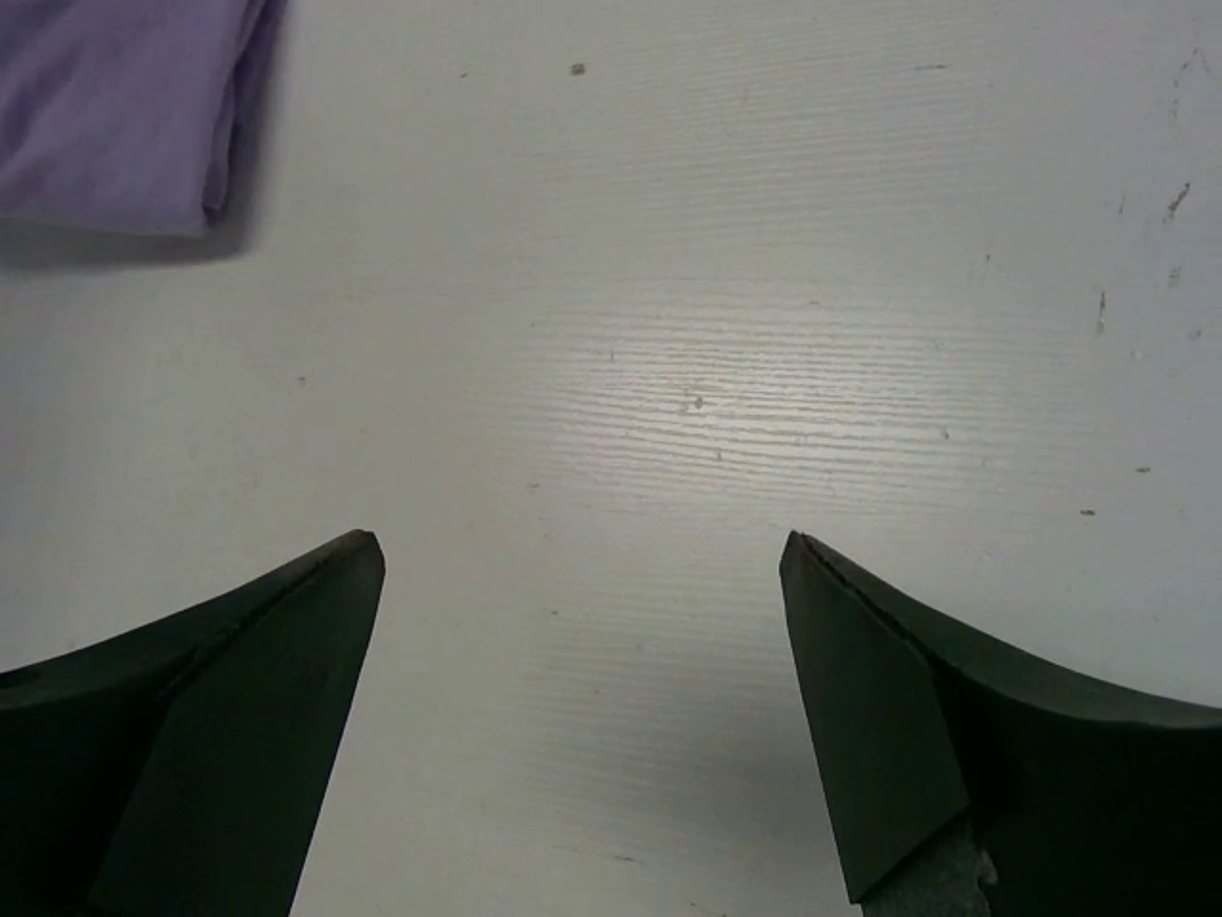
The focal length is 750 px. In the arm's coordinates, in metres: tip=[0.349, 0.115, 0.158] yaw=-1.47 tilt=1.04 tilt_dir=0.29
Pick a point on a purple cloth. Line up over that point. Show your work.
Purple cloth: at (125, 94)
Where the gripper would land: (710, 559)
Offset right in the picture ≈ -0.269 m
Offset up in the picture ≈ 0.216 m
Picture right, in the arm's axes = (cos(yaw), sin(yaw)) = (cos(-1.47), sin(-1.47)) = (0.101, -0.995)
Picture up, in the arm's axes = (-sin(yaw), cos(yaw)) = (0.995, 0.101)
Move = offset right × picture right + offset up × picture up = -0.269 × (0.101, -0.995) + 0.216 × (0.995, 0.101) = (0.188, 0.289) m
New position = tip + move = (0.349, 0.115) + (0.188, 0.289) = (0.537, 0.404) m
Length of the move = √(0.188² + 0.289²) = 0.345 m
Lined up before the move (within 0.02 m)? 0.345 ≥ 0.02, so no
